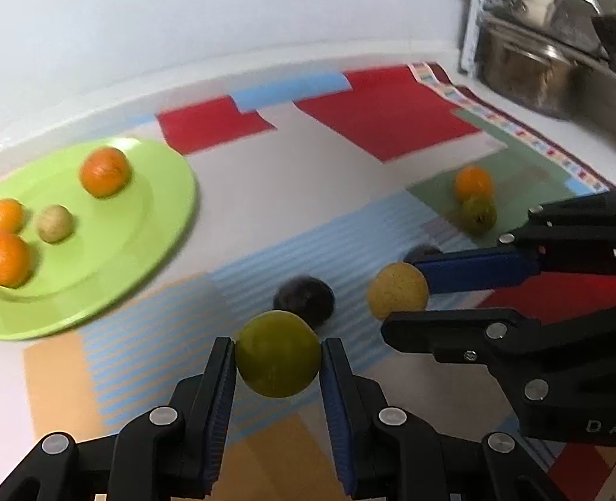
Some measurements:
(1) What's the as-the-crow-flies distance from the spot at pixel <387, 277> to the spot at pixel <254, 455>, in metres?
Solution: Around 0.094 m.
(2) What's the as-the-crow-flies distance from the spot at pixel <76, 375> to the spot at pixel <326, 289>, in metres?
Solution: Around 0.139 m.
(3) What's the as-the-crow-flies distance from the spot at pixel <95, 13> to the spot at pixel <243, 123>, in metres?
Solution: Around 0.192 m.
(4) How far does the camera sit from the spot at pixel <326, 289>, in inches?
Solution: Close to 7.1 in.
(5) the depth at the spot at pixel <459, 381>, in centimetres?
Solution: Roughly 16.5 cm.
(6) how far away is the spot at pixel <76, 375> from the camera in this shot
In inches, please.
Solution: It's about 6.0 in away.
